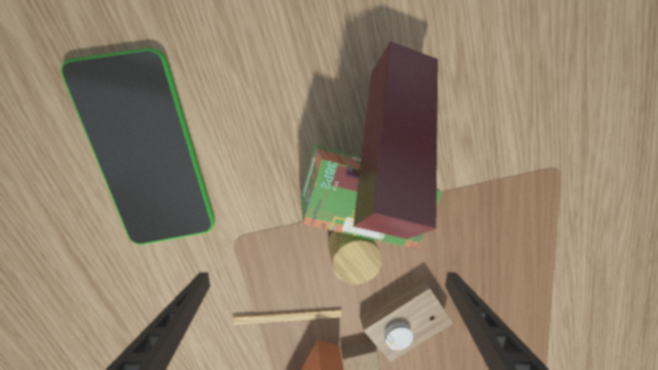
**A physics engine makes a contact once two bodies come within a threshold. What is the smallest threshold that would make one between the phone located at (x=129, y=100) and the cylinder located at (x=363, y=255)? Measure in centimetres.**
10.9

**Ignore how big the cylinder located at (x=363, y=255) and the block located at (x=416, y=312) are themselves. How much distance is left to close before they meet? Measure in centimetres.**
5.9

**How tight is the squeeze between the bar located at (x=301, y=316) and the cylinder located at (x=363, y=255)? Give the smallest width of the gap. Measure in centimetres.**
5.7

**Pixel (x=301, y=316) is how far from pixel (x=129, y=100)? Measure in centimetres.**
25.6

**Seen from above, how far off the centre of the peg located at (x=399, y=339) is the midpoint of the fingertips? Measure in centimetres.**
19.5

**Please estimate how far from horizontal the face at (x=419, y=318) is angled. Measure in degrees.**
0

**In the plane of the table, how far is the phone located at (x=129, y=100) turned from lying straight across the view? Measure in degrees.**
82

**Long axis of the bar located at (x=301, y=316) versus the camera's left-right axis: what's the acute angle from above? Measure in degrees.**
1

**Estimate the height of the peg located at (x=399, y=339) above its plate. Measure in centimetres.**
0.8

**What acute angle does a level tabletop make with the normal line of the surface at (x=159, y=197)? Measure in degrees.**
90

